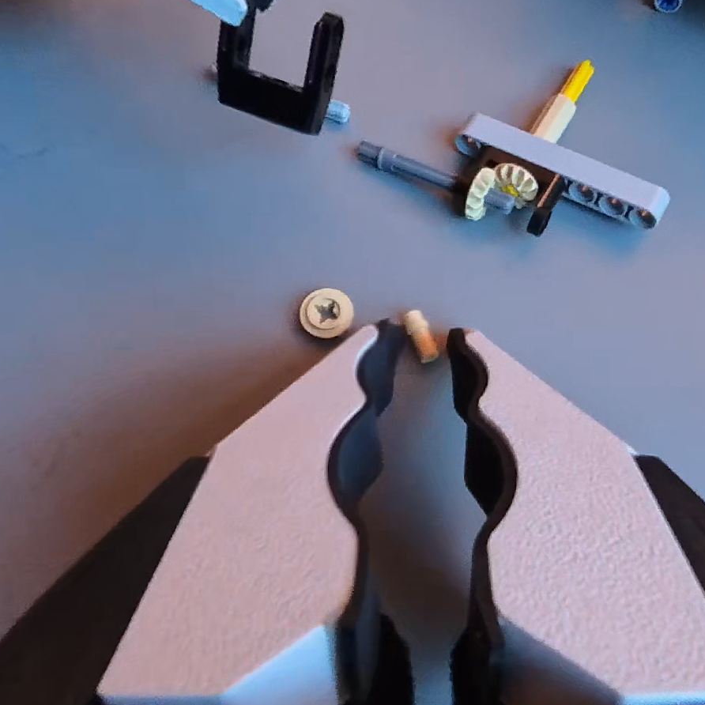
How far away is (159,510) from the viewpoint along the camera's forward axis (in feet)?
0.29

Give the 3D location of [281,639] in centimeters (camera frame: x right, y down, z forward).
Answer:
(-0.7, 3.1, 6.8)

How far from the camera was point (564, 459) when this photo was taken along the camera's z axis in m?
0.09

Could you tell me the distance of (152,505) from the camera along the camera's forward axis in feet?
0.29

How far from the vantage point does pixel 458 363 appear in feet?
0.41

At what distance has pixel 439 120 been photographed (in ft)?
0.57

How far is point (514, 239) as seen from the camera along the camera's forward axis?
0.16 meters

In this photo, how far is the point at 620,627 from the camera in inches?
2.55

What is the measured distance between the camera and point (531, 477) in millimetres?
87

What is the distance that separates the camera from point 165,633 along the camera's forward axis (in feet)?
0.23
